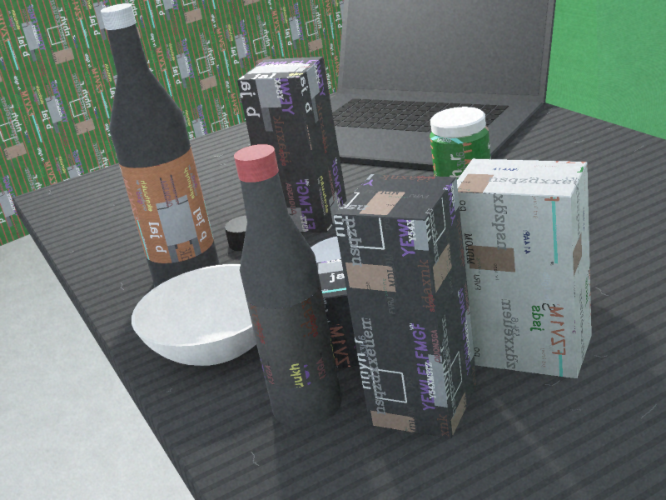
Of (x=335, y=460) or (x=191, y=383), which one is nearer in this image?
(x=335, y=460)

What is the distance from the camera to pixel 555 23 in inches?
102.85

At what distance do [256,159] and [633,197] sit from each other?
0.53 metres

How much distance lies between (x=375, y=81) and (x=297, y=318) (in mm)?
806

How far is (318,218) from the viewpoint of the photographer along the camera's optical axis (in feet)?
3.38

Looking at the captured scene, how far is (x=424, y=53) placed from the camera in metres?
1.37

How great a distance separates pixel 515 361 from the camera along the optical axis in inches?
29.35

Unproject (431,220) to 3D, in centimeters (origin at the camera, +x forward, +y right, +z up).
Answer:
(61.2, 6.8, 2.0)

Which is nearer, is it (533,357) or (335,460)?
(335,460)

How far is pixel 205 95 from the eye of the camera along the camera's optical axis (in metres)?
3.81

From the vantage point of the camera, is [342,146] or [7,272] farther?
[7,272]

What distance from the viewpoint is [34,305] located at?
9.775 ft

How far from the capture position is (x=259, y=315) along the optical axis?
0.69 metres

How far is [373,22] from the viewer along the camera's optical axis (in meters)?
1.41

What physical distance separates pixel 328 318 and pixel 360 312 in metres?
0.11

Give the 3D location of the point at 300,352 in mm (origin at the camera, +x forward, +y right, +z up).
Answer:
(697, -25, -81)

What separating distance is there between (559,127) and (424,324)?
656 millimetres
